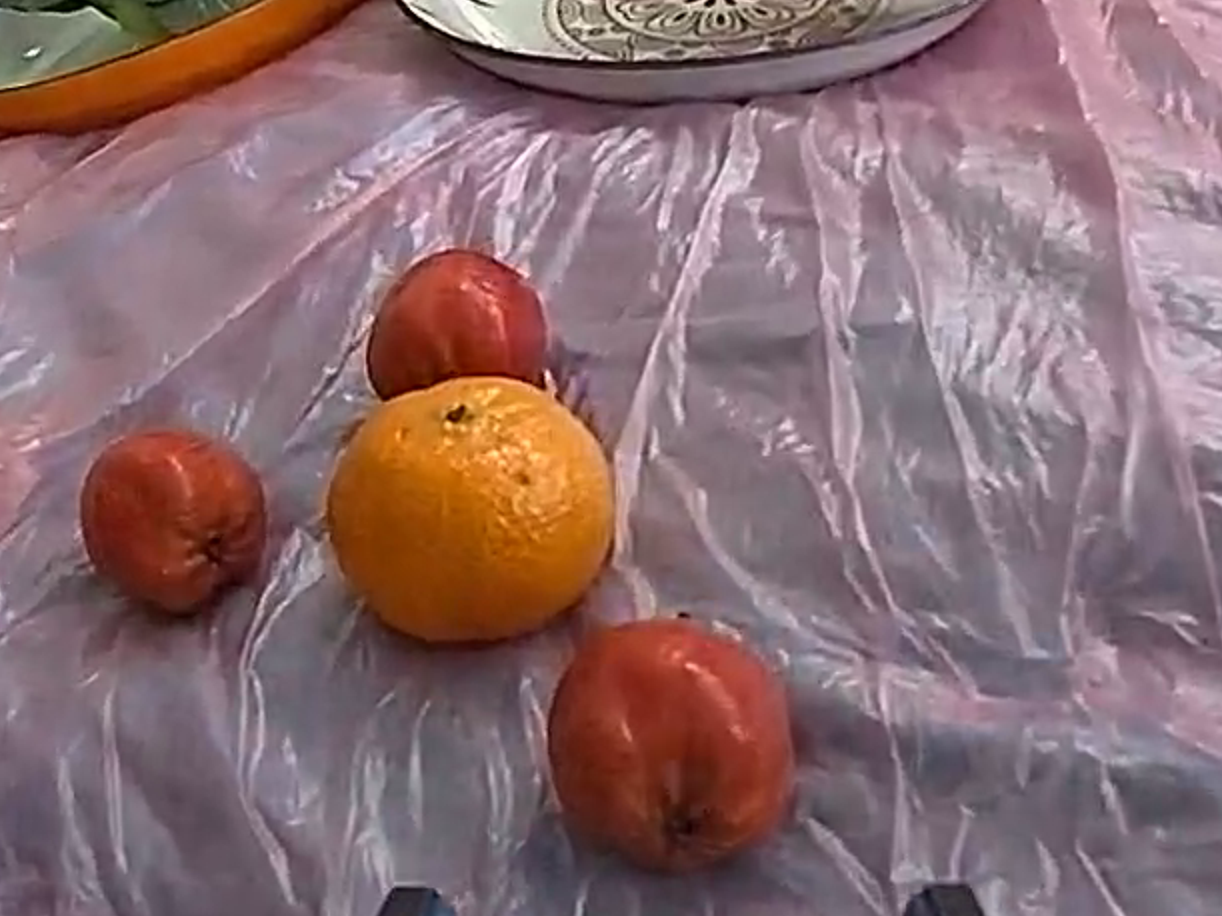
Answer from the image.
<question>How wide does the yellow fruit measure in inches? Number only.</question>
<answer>1.8</answer>
